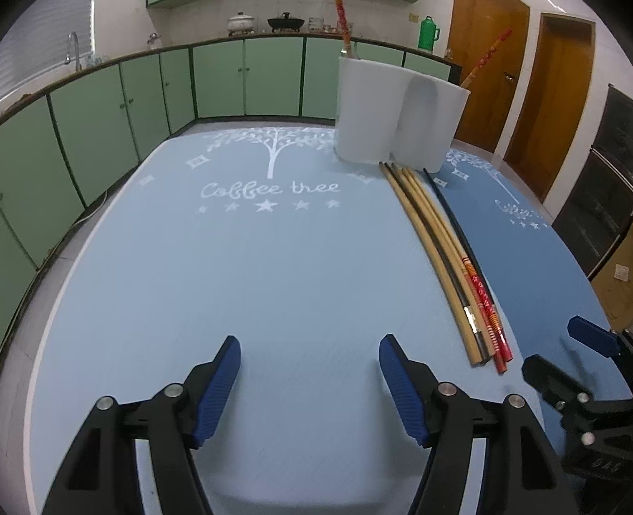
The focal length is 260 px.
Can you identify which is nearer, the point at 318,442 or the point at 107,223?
the point at 318,442

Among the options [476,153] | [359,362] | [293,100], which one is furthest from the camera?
[476,153]

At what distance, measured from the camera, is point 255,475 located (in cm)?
8.1

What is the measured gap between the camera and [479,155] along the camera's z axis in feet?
6.633

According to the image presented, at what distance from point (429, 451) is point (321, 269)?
0.128 meters

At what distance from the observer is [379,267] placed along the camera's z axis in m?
0.174

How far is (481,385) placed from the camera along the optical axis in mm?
116

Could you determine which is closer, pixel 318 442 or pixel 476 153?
pixel 318 442

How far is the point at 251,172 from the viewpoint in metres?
0.248

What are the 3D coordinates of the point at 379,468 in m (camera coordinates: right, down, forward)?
(0.031, 0.098, 0.087)

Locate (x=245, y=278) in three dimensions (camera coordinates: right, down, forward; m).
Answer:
(-0.045, 0.013, 0.157)

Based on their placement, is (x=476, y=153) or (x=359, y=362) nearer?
(x=359, y=362)

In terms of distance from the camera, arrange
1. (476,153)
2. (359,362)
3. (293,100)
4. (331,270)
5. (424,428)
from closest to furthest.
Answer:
1. (424,428)
2. (359,362)
3. (331,270)
4. (293,100)
5. (476,153)

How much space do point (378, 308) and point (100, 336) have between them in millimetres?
180

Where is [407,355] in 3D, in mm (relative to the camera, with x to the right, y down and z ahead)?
(52, 54, 130)

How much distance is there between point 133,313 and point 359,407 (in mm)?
145

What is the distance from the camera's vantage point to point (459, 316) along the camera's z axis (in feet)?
0.480

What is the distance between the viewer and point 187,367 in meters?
0.114

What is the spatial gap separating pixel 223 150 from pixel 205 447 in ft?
1.007

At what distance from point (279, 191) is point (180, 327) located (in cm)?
14.7

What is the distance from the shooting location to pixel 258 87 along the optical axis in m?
1.682

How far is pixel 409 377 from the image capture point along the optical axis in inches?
3.22

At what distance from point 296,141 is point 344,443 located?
325 millimetres
